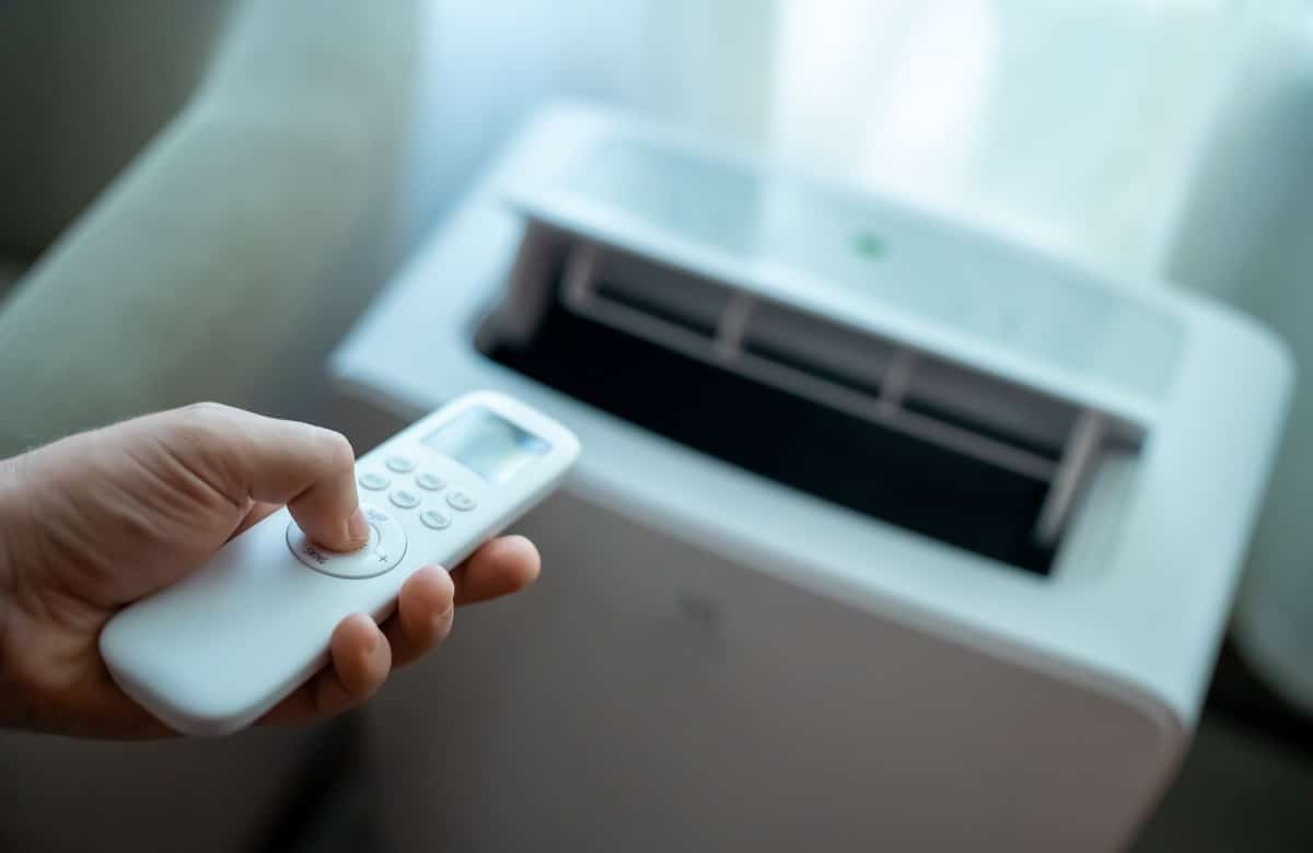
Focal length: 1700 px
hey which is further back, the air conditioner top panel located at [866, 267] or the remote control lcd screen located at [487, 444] The air conditioner top panel.
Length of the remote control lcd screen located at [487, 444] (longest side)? 3.5 centimetres.
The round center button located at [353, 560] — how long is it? 3.0 centimetres.
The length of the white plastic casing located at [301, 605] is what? 13.0 centimetres.
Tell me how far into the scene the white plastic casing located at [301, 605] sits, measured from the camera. 43.8 centimetres.
